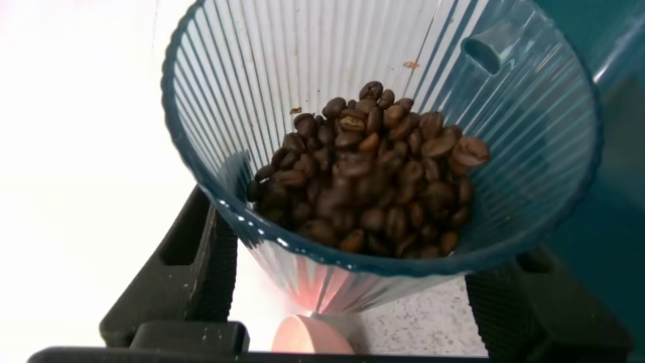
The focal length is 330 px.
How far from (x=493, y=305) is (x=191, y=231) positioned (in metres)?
0.085

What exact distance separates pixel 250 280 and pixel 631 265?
1.185 ft

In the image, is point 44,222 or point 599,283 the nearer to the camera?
point 599,283

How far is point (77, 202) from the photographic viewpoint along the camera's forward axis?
13.74 inches

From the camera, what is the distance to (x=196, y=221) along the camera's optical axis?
0.091 metres

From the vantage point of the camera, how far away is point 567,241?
0.610ft

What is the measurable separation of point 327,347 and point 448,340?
12.5cm

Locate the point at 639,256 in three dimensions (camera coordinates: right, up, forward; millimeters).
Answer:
(158, -37, 158)

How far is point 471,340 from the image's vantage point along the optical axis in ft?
0.753

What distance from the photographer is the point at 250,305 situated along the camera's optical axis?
439mm

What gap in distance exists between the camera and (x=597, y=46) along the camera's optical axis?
0.179 metres

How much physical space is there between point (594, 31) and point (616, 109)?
4.5 centimetres

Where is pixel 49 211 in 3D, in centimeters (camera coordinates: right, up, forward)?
(-28.4, -3.3, 34.4)

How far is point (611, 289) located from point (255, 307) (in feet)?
1.252

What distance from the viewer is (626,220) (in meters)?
0.164

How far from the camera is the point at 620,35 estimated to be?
17.2 cm

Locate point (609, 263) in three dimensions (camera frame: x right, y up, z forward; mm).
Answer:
(153, -43, 168)

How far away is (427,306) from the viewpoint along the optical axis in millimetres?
274
